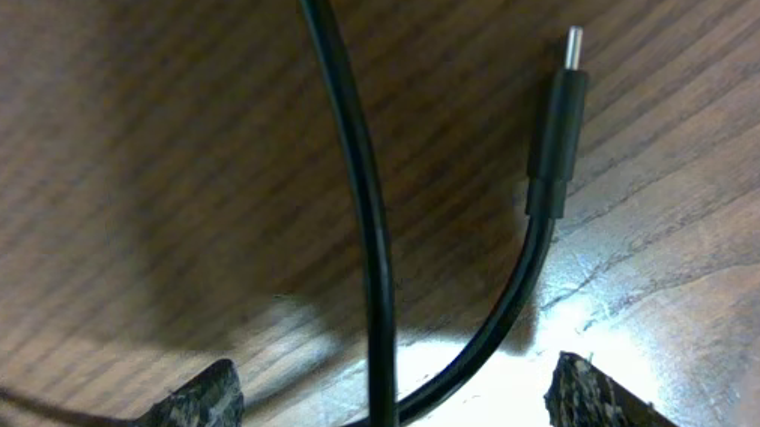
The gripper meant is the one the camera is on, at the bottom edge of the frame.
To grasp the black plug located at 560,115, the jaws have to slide right.
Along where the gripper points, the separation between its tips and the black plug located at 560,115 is 16 millimeters.
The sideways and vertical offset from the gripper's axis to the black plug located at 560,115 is 31 millimeters to the right and 54 millimeters up.
